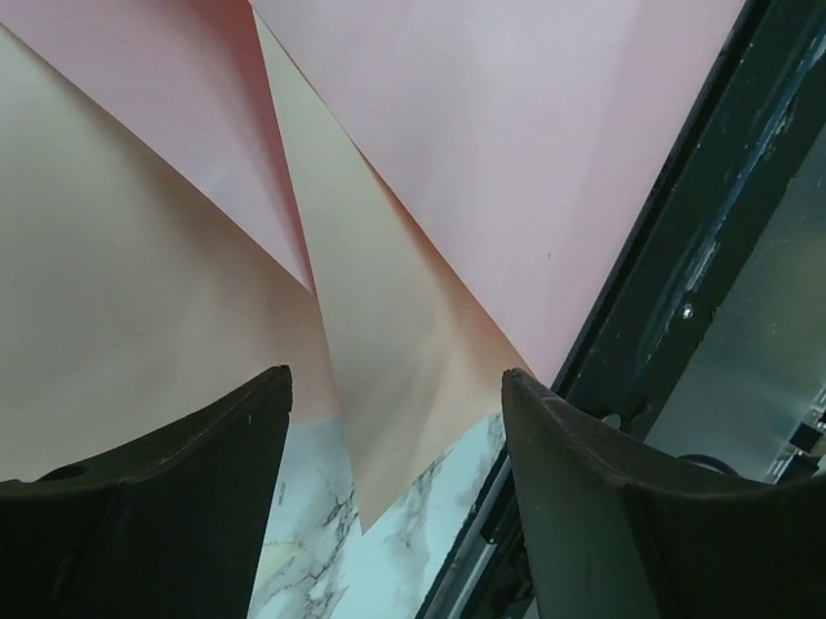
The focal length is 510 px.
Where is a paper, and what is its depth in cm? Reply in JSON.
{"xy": [173, 67], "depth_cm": 13.8}
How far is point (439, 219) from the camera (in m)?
0.206
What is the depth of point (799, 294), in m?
0.449
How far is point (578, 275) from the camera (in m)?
0.276
